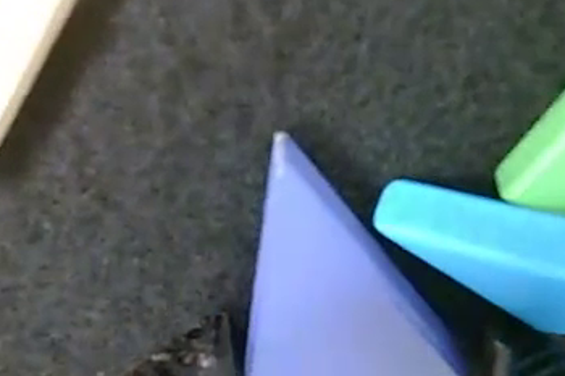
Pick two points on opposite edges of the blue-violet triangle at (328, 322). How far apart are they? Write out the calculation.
Actual span ≈ 3.4 cm
Endpoints: (250, 312), (450, 338)
Apparent span = √((450 - 250)² + (338 - 312)²) = 202 px
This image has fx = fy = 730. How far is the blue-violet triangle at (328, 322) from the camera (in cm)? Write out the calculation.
Depth = focal length · actual span / apparent span = 730 · 3.4 / 202 = 12.3 cm
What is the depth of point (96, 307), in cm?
12.6
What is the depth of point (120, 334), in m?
0.13
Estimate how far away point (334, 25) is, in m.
0.10
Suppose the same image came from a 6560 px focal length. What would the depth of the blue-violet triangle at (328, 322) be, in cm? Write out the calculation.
Depth = focal length · actual span / apparent span = 6560 · 3.4 / 202 = 110.4 cm
